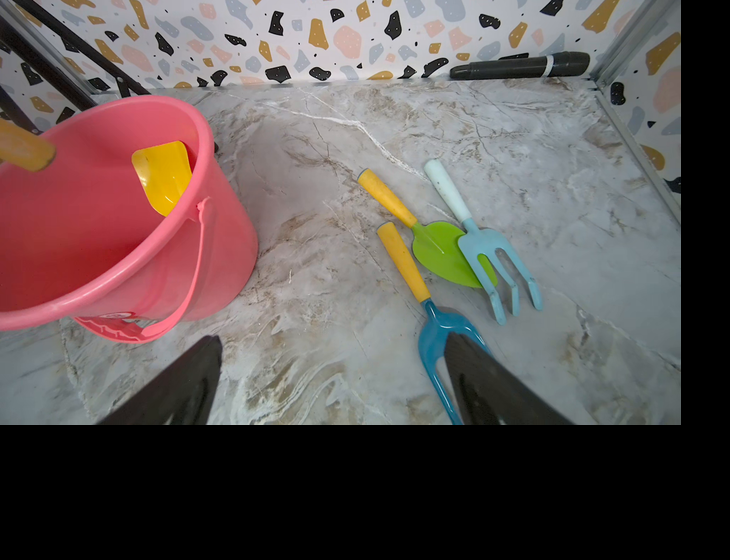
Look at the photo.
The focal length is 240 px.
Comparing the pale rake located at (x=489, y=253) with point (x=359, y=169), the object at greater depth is point (x=359, y=169).
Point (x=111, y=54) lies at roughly 565 mm from the camera.
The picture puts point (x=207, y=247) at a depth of 186 mm.
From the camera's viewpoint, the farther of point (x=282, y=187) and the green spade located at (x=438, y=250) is point (x=282, y=187).
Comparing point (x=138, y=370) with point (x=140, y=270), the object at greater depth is point (x=138, y=370).
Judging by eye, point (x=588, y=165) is 354 mm from the camera.
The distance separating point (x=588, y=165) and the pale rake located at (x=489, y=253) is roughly 225 mm.
